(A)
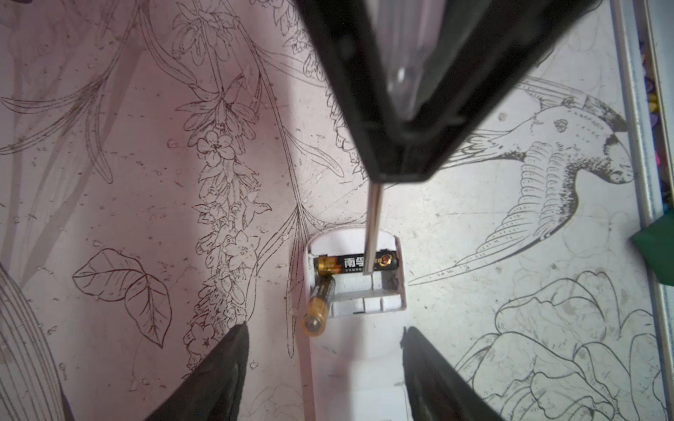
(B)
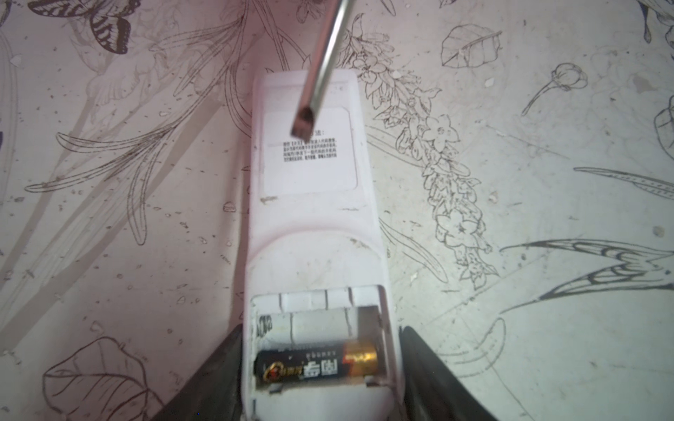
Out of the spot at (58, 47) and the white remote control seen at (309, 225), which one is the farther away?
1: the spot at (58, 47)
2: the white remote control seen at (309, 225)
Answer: 1
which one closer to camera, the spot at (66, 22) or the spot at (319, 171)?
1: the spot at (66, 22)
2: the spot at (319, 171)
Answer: 2
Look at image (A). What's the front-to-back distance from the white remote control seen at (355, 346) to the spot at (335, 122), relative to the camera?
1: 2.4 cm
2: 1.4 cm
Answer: 1
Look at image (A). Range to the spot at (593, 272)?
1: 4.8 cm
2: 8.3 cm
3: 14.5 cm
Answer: 3
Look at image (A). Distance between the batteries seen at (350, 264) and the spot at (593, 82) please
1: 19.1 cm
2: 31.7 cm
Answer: 1
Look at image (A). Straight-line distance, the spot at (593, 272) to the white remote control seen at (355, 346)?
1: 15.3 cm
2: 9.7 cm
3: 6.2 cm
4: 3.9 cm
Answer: 1
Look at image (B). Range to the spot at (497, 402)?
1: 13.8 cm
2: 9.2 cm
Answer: 2
